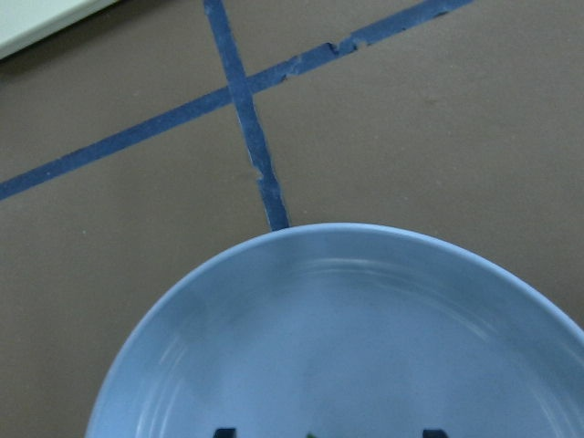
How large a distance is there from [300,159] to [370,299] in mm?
69

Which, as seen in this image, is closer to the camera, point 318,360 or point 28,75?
point 318,360

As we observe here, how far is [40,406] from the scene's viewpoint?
0.201 m

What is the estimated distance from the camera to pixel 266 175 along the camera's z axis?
19.3 centimetres

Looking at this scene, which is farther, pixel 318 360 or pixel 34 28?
pixel 34 28

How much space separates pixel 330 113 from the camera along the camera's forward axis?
0.191m

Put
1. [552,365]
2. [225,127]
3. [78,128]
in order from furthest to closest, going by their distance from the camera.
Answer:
[78,128] > [225,127] > [552,365]

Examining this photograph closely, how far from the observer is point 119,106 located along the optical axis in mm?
220

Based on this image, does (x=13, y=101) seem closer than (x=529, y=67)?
No

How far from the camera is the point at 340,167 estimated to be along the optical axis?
0.607 feet

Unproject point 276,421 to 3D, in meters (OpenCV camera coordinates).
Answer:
(-0.007, 0.081, 0.168)

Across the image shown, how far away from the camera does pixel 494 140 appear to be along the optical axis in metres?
0.171

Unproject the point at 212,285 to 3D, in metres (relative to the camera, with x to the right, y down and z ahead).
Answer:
(-0.032, 0.027, 0.166)

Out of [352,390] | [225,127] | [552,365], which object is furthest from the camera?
[225,127]

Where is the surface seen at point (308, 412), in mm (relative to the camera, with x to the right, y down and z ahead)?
(6, 77, 166)

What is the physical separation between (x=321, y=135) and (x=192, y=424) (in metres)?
0.135

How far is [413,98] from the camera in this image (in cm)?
18.3

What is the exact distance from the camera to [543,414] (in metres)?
0.143

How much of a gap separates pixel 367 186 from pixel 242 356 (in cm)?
8.9

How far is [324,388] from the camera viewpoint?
16.6 centimetres

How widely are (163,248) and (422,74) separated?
141 millimetres

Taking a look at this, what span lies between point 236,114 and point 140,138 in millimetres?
53

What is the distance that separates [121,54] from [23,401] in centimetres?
18.3
